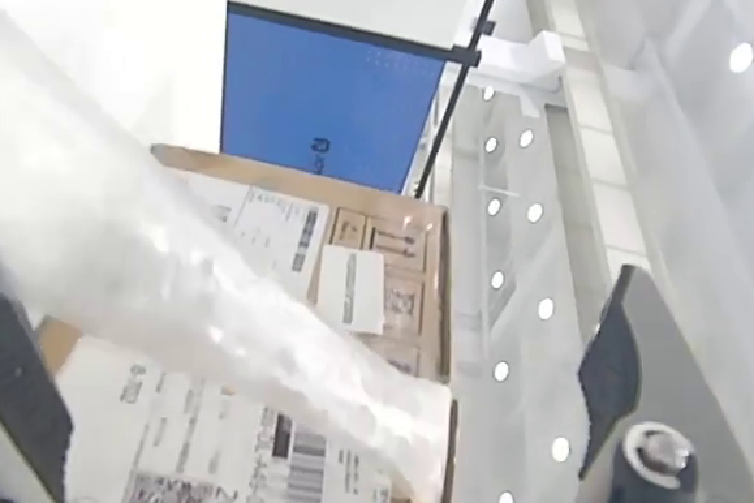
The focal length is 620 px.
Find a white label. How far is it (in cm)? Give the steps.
Location: (349, 278)
Edges: (318, 289), (383, 290)
Size in the image = sqrt((383 - 318)**2 + (290 - 289)**2) = 65 px
Actual size ~ 3.0 cm
Depth = focal length * actual size / size in the image = 620 * 3.0 / 65 = 28.6 cm
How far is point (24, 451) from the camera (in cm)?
8.4
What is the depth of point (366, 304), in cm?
28.2
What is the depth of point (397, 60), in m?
2.541
